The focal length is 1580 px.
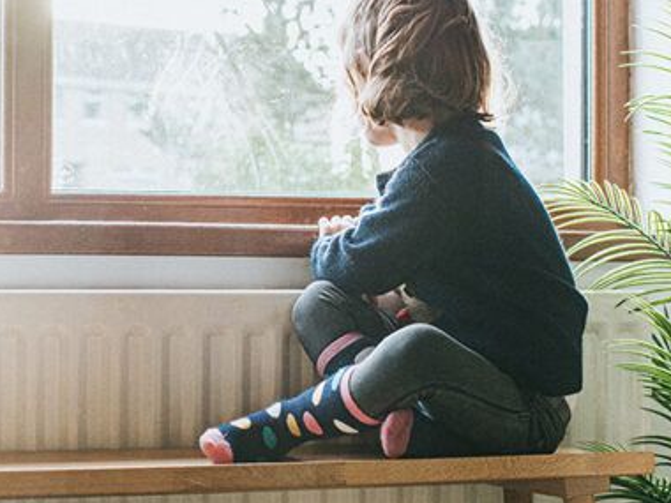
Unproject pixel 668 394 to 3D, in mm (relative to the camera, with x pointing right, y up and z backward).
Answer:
(518, -225, -2521)

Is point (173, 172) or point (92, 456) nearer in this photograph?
point (92, 456)

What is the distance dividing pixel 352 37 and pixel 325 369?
50 cm

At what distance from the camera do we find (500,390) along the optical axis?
7.07ft

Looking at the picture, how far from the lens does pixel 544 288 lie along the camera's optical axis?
2.23 m

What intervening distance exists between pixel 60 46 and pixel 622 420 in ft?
3.61

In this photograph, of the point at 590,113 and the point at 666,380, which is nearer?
the point at 666,380

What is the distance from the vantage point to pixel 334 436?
2.14 meters

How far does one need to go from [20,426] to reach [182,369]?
258mm

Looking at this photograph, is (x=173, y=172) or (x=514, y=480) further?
(x=173, y=172)

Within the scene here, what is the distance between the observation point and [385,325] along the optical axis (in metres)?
2.36

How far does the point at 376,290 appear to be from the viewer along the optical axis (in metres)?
2.28

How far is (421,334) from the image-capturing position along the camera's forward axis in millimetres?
2094

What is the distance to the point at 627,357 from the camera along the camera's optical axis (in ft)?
8.72

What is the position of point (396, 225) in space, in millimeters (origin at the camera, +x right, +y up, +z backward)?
(84, 36, -2227)

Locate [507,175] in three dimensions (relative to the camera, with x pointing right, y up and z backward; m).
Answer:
(0.24, 0.11, -2.26)

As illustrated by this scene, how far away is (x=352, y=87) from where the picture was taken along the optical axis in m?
2.42

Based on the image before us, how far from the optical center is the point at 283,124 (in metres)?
2.70

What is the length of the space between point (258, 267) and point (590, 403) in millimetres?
588

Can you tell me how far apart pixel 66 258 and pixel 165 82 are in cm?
37

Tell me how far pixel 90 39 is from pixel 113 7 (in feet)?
0.22
